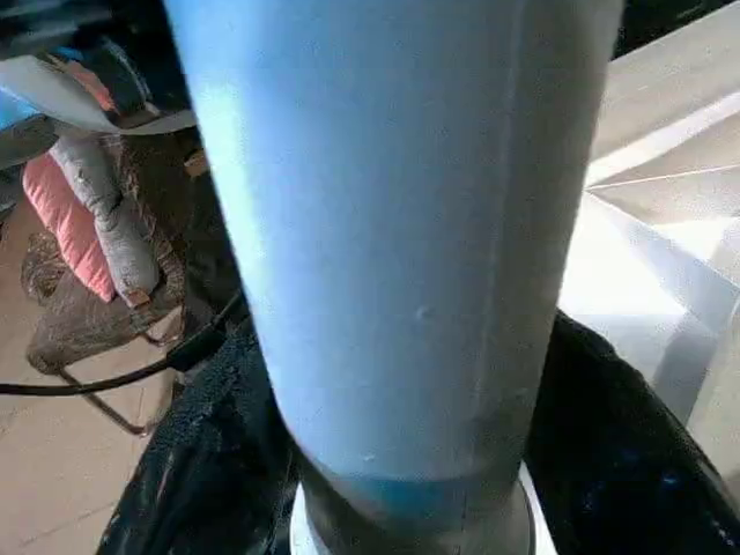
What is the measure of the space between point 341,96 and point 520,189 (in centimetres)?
2.0

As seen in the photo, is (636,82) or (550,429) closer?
(550,429)

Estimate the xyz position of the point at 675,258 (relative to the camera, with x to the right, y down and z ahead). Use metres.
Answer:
(0.167, -0.012, 0.247)

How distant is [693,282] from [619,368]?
8.34 inches

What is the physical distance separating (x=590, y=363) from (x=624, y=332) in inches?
7.72

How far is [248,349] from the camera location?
0.078 meters

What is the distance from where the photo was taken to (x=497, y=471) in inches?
2.92

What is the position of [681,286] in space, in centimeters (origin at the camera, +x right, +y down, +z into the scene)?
(16.8, 0.3, 24.5)

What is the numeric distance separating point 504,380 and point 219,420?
0.133 ft

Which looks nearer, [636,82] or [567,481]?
[567,481]

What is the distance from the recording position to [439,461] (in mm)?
67

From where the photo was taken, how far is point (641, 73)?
1.190 feet

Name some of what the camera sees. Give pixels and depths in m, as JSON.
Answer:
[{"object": "leg", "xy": [405, 230], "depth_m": 0.047}]

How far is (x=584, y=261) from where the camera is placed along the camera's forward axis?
28.5cm

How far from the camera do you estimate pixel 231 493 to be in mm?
64

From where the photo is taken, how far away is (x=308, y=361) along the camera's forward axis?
0.060 meters

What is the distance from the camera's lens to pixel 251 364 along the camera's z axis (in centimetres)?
7.4
